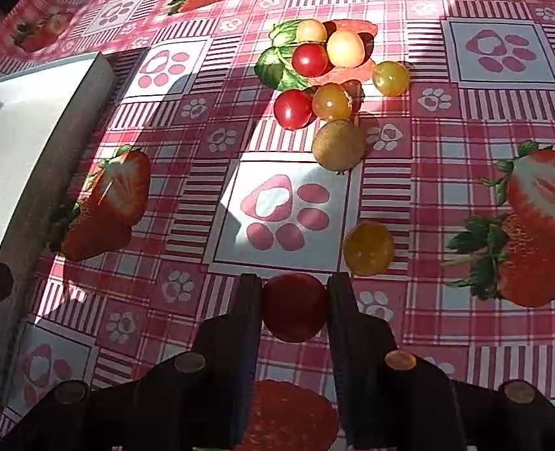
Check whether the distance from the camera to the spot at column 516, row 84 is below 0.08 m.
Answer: no
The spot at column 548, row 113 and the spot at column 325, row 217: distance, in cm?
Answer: About 13.9 cm, straight-line.
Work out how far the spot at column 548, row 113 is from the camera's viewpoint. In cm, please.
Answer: Approximately 17.7 cm.
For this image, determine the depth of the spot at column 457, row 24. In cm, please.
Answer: Looks like 22.5 cm.
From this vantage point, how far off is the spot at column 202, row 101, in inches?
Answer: Somewhere near 10.0 in.
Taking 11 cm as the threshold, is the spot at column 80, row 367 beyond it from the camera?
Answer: yes
